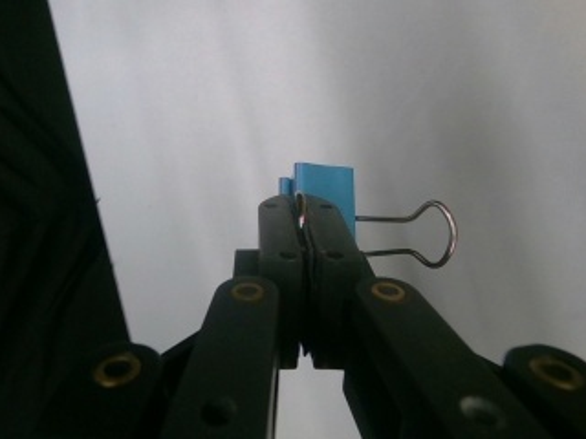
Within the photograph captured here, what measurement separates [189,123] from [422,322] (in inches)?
7.01

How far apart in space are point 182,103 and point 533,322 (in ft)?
0.686

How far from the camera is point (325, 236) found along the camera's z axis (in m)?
0.095

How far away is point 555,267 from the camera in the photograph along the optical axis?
20.0cm

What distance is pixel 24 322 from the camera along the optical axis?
0.263 m

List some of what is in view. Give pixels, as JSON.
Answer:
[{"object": "blue binder clip", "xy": [325, 194]}]

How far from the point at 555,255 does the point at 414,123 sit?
3.64 inches

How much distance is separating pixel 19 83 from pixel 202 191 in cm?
18.4

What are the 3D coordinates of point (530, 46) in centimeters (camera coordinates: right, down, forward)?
(11.8, -8.6, 20.7)

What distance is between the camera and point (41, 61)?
274mm

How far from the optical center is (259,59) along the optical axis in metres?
0.213

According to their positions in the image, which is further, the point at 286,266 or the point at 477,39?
the point at 477,39

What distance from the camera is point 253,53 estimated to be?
21.3 centimetres

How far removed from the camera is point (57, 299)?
0.899 feet

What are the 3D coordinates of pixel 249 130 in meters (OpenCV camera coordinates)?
(-0.023, -0.047, 0.211)

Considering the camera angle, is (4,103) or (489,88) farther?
(4,103)

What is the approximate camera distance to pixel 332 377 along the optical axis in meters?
0.202

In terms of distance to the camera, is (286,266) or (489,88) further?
(489,88)
